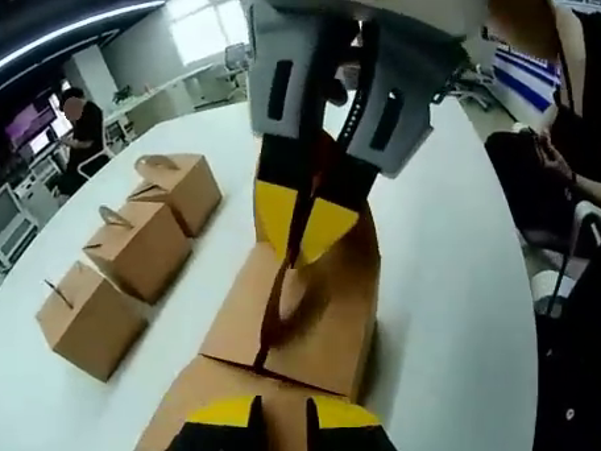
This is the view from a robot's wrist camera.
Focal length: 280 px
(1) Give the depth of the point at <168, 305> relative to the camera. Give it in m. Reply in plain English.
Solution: In this image, the depth of the point at <168, 305> is roughly 0.290 metres.
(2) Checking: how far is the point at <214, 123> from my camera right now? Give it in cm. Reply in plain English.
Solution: Seen from the camera, the point at <214, 123> lies at a depth of 81.2 centimetres.
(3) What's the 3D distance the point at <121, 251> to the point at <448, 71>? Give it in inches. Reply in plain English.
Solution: The vector from the point at <121, 251> to the point at <448, 71> has a length of 12.1 inches.
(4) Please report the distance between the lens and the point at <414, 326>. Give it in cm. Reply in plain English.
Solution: The point at <414, 326> lies at roughly 22.1 centimetres from the camera.
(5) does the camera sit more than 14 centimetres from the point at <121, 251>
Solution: yes
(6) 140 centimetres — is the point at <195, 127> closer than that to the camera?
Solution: yes
